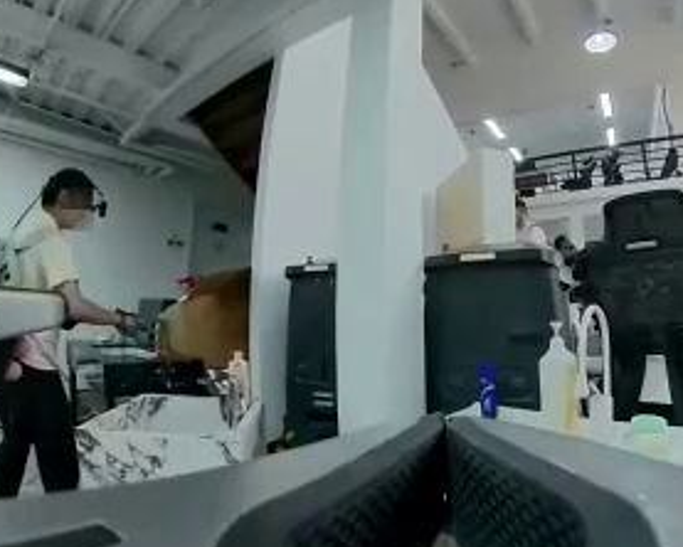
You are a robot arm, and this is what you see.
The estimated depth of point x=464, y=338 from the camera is 132cm.
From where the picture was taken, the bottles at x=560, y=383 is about 80cm away.
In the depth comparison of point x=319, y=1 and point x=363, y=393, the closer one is point x=363, y=393.
